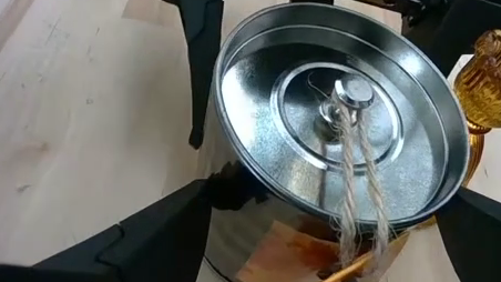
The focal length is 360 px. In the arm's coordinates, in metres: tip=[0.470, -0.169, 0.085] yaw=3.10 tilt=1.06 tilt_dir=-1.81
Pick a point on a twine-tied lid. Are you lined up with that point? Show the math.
Twine-tied lid: at (335, 119)
Going straight down, the gripper lands at: (326, 195)
Error right in the image ≈ -0.004 m
Error up in the image ≈ 0.017 m
Image right, in the arm's axes = (cos(yaw), sin(yaw)) = (cos(3.10), sin(3.10)) = (-0.999, 0.042)
Image up, in the arm's axes = (-sin(yaw), cos(yaw)) = (-0.042, -0.999)
Move = error right × image right + error up × image up = -0.004 × (-0.999, 0.042) + 0.017 × (-0.042, -0.999) = (0.003, -0.017) m
Target = tip + move = (0.470, -0.169) + (0.003, -0.017) = (0.473, -0.186) m
Length of the move = √(0.003² + (-0.017)²) = 0.017 m
Lined up (within 0.02 m)? 0.017 < 0.02, so yes
